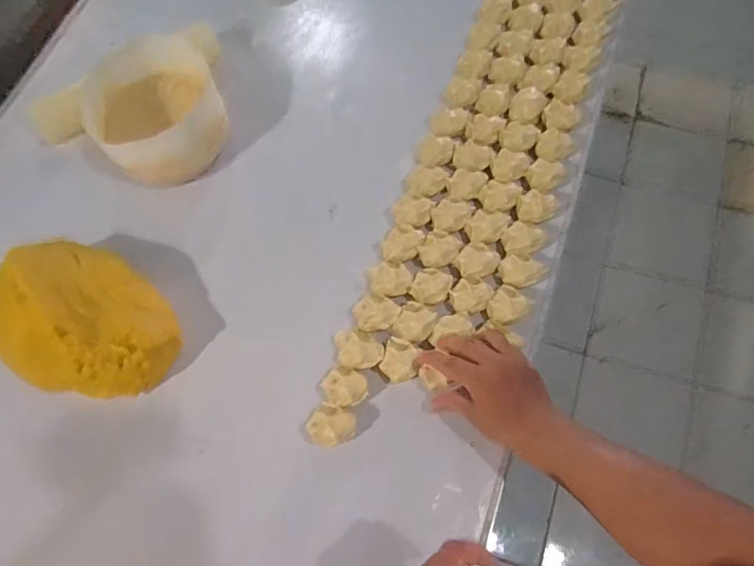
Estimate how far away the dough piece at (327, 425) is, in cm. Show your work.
Endpoints: (304, 425), (356, 425)
Physical span ≈ 5.8 cm
Span in pixels = 356 − 304 = 52 px
Focal length ≈ 510 px
Distance = focal length × physical span ÷ span in pixels = 510 × 5.8 ÷ 52 = 56.9 cm
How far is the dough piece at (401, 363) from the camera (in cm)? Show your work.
Endpoints: (394, 337), (394, 384)
Physical span ≈ 5.4 cm
Span in pixels = 384 − 337 = 47 px
Distance = focal length × physical span ÷ span in pixels = 510 × 5.4 ÷ 47 = 58.6 cm
